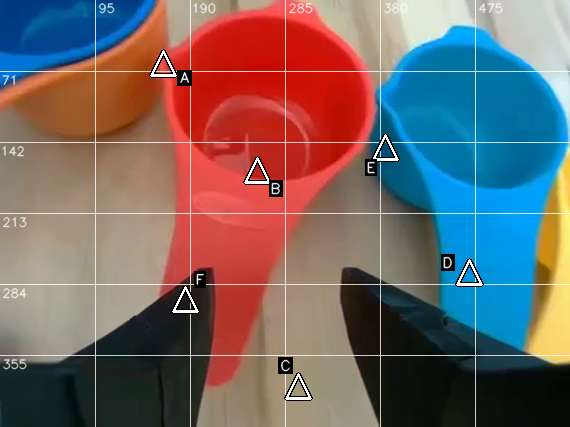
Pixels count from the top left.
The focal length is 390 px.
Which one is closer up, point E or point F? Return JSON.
{"answer": "point F"}

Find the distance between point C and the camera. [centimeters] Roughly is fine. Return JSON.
{"answer_cm": 15}

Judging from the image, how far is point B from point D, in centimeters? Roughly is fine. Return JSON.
{"answer_cm": 9}

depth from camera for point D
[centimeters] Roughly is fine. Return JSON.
{"answer_cm": 14}

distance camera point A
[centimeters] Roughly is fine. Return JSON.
{"answer_cm": 13}

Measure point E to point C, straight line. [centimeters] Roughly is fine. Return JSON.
{"answer_cm": 10}

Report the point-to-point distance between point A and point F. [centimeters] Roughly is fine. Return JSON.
{"answer_cm": 9}

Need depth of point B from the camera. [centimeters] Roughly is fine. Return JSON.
{"answer_cm": 17}

